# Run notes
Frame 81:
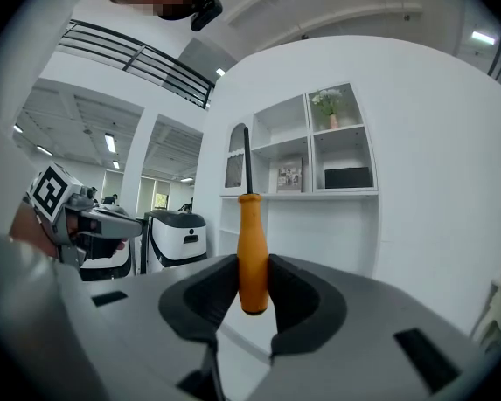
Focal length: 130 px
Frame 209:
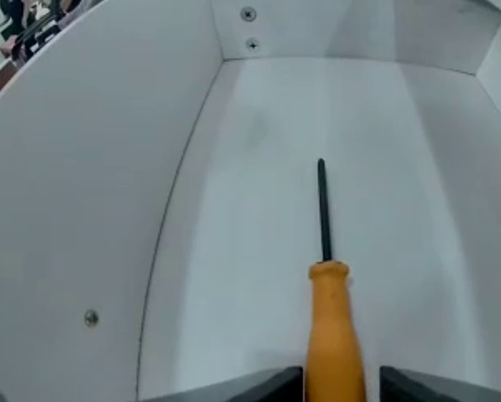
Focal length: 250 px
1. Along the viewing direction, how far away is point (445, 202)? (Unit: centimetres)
Roughly 13.0 centimetres.
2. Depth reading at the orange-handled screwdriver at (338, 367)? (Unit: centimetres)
Roughly 8.0 centimetres.
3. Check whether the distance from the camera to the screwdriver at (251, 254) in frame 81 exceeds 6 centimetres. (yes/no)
Yes.
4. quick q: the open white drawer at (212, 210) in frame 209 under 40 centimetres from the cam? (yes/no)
Yes.
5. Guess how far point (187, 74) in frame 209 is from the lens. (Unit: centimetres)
20.6 centimetres or so.
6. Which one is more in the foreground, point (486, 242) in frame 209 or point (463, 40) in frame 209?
The closer one is point (486, 242) in frame 209.
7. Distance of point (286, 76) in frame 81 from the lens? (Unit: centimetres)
Roughly 97.1 centimetres from the viewpoint.
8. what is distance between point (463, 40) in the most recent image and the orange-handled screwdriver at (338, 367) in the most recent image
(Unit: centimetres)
31.7 centimetres
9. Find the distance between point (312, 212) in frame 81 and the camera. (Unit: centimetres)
79.3 centimetres, roughly.
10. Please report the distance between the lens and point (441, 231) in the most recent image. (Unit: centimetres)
I'd say 12.0 centimetres.
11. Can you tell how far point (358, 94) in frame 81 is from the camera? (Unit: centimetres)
Close to 42.9 centimetres.
